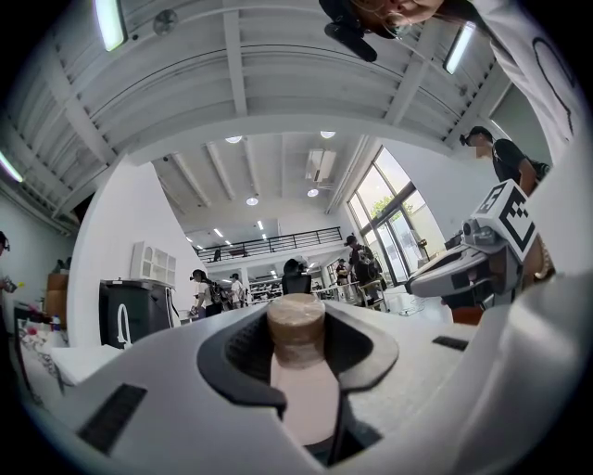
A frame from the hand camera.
How far from the camera would you say the spot at pixel (254, 178) is?
Answer:
6.13 meters
What's the camera's distance to the spot at pixel (317, 252)?
Answer:
6.83 meters
How far does the spot at pixel (306, 113) lie from the point of view of this shot?
Answer:
1.20 meters
Estimate the distance that separates the spot at pixel (197, 197) and the spot at pixel (411, 206).
Answer:
8.87 meters
For this image, determine the depth of the spot at pixel (395, 219).
Answer:
4.40 meters
Range to the spot at pixel (361, 207)?
Answer:
6.08 meters
